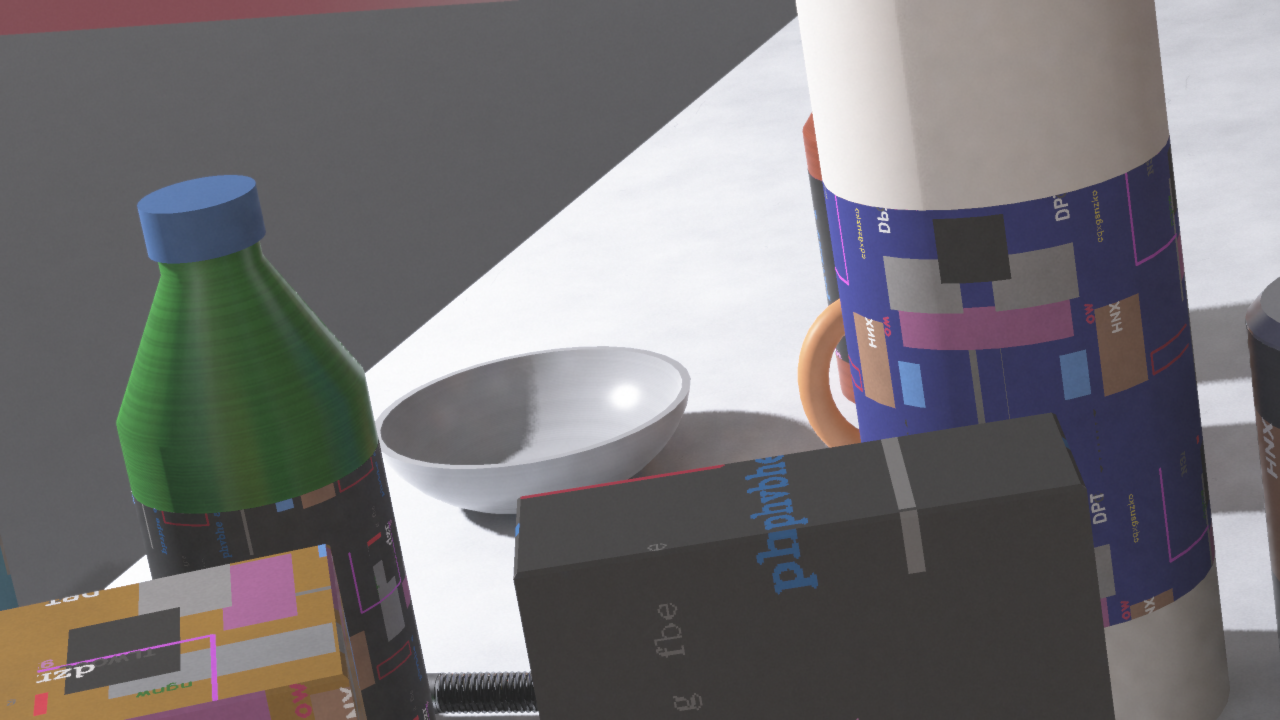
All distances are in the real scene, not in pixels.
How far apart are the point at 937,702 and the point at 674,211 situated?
811 millimetres

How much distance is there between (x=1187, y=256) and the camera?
46.03 inches

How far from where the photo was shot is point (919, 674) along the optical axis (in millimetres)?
528

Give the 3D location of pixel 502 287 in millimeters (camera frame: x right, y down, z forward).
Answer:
(-56, -29, 1270)

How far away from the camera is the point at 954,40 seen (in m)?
0.739

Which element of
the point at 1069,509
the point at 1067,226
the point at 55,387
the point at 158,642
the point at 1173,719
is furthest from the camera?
the point at 55,387

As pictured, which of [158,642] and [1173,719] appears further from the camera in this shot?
[1173,719]

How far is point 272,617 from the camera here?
556 mm

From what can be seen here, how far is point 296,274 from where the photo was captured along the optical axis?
4.451 m

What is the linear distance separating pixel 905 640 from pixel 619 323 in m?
0.682

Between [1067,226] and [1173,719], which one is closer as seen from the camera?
[1067,226]

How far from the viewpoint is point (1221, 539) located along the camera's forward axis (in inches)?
36.45

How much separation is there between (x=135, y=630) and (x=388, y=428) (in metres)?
0.497

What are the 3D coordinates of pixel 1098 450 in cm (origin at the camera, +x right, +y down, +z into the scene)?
(11.4, 2.2, 77.5)

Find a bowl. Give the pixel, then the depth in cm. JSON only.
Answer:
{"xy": [534, 424], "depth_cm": 108.8}

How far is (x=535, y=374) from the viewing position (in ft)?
3.592

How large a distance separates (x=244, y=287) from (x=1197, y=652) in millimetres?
262

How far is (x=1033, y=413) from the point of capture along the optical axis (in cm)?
77.0
